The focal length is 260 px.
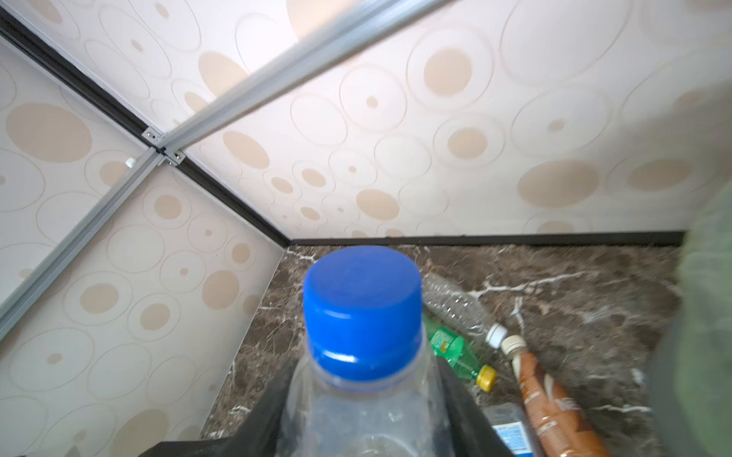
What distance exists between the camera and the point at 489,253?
50.1cm

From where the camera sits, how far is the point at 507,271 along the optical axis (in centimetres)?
46.8

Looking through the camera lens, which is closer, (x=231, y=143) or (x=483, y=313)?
(x=483, y=313)

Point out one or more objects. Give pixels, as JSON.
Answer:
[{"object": "blue cap", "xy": [362, 312]}, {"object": "bin", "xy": [704, 316]}]

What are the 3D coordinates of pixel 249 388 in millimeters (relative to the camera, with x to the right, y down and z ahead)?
(-283, 369, 622)

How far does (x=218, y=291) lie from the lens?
739mm

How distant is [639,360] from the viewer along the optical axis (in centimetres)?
32.9

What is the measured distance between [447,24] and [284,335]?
0.673 meters

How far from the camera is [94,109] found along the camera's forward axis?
21.28 inches

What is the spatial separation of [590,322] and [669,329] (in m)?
0.075

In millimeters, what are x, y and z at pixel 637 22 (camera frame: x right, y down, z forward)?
(251, -177, 235)

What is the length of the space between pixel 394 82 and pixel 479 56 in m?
0.106

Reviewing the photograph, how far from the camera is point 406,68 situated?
33.1 centimetres

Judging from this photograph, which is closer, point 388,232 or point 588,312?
point 588,312

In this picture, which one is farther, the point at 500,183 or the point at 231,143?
the point at 231,143

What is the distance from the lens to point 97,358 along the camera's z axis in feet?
1.749

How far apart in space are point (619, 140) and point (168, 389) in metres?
0.988

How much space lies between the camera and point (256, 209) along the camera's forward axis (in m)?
0.809
